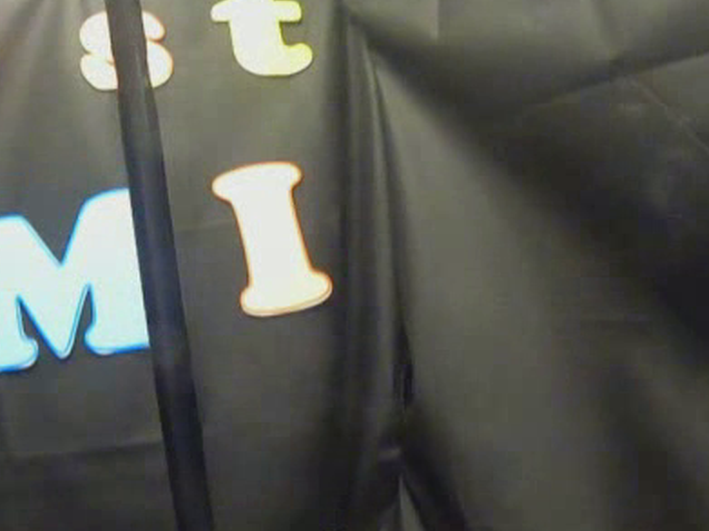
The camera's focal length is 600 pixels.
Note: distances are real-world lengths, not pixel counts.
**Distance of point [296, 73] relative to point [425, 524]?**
98.4 centimeters

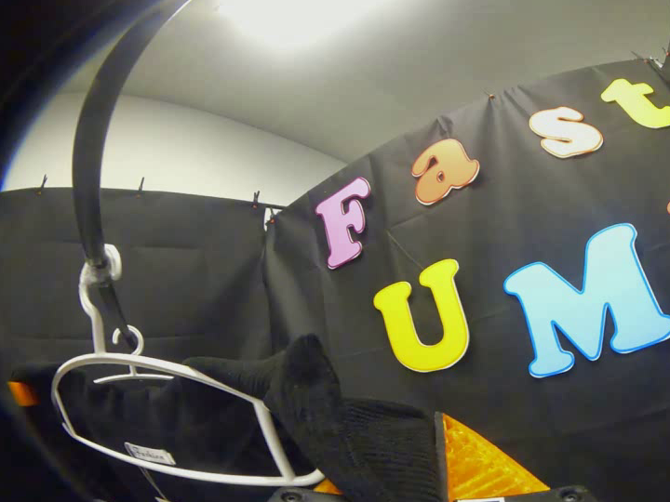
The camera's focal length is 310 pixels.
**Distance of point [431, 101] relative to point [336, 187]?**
167.2 centimeters

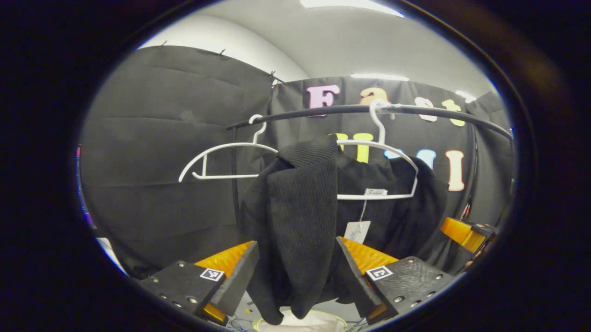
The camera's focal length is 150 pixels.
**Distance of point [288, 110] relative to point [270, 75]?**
55.4 centimeters

